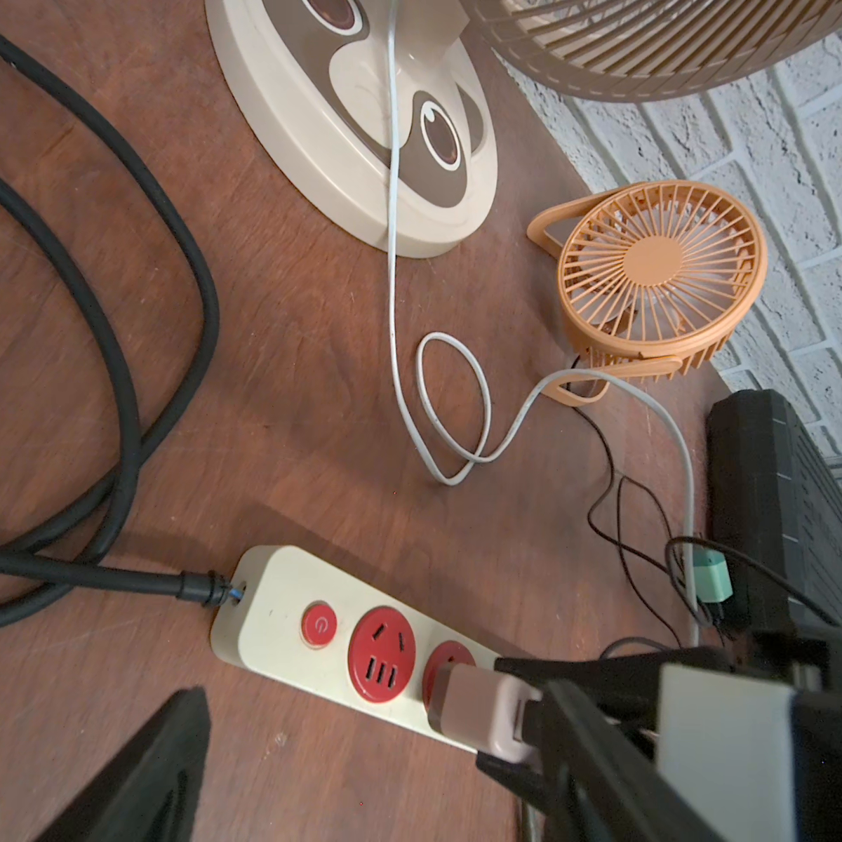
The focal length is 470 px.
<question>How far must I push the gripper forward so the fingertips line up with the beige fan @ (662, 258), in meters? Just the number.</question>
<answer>0.284</answer>
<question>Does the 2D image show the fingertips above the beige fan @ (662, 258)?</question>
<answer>no</answer>
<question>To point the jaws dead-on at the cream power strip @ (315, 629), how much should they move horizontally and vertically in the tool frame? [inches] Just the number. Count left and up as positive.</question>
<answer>+1.0, -2.3</answer>
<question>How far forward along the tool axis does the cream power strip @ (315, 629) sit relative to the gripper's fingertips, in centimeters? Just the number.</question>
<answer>7.0</answer>
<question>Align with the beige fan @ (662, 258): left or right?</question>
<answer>right</answer>
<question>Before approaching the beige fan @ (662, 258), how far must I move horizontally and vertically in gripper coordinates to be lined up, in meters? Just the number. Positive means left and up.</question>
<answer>-0.199, +0.041</answer>
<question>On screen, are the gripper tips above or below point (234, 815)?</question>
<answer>above</answer>
